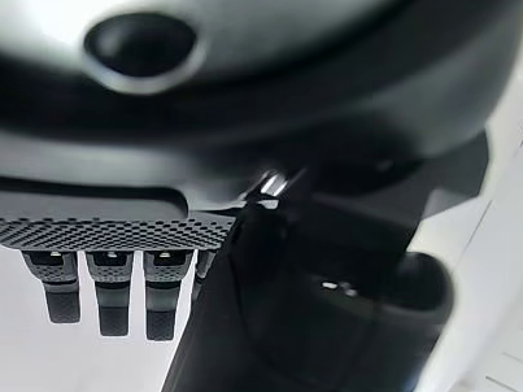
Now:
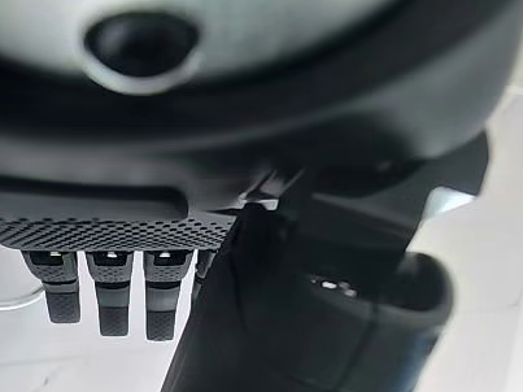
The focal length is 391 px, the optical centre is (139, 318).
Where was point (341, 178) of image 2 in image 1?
on the gripper
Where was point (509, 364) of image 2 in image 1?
hidden
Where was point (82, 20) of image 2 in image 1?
moved
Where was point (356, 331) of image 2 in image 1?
on the gripper
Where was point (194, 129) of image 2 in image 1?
on the gripper
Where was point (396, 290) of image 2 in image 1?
on the gripper
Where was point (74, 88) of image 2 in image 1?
on the gripper
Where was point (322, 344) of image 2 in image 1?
on the gripper
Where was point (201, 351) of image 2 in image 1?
on the gripper
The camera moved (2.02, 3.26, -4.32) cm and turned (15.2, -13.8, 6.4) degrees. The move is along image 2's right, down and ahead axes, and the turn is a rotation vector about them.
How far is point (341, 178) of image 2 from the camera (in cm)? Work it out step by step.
In image 1: it moves with the camera, so can't triangulate
Depth ≈ 5.2 cm
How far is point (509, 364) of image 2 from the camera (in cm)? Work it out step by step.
In image 1: hidden, so can't triangulate
Depth ≈ 112.5 cm
